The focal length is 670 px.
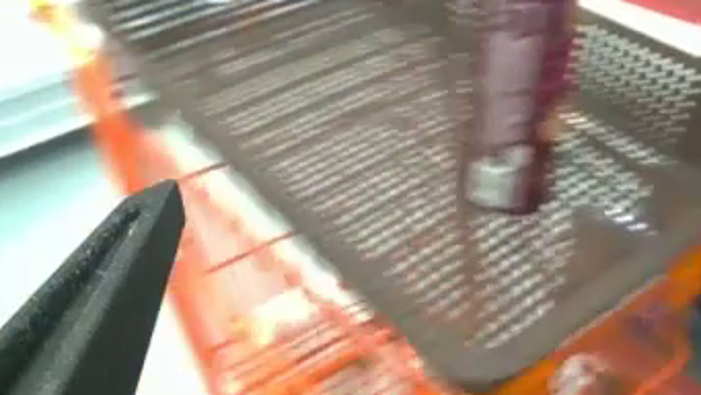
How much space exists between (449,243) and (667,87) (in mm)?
223

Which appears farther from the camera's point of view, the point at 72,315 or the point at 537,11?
the point at 537,11

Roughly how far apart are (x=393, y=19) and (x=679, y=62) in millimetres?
276

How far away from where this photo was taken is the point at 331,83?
61.8 centimetres

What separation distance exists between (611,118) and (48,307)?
54.3 centimetres

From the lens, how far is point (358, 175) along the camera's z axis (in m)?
0.530

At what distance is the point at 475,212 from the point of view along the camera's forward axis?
49.3 centimetres

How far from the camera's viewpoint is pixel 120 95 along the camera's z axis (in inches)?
22.45

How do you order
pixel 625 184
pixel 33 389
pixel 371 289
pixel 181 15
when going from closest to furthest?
pixel 33 389, pixel 371 289, pixel 625 184, pixel 181 15

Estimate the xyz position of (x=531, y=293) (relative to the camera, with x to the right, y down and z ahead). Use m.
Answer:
(0.117, 0.061, 0.433)

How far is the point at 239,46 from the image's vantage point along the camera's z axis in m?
0.670

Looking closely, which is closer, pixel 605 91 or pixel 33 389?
pixel 33 389

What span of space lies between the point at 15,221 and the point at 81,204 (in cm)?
14.1

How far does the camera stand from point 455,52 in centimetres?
63.8

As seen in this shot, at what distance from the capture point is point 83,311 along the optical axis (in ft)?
0.309

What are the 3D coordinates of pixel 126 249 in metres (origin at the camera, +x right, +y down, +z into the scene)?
(-0.034, 0.008, 0.107)

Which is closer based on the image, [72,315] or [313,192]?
[72,315]

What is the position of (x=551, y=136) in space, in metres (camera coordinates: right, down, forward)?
(0.132, -0.040, 0.445)

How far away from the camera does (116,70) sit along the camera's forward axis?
565 mm

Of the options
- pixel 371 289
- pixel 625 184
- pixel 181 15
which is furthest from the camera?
pixel 181 15

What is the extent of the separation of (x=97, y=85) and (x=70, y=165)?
117.1cm

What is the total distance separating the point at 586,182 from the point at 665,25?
150 millimetres

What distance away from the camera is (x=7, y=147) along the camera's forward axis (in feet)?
5.533
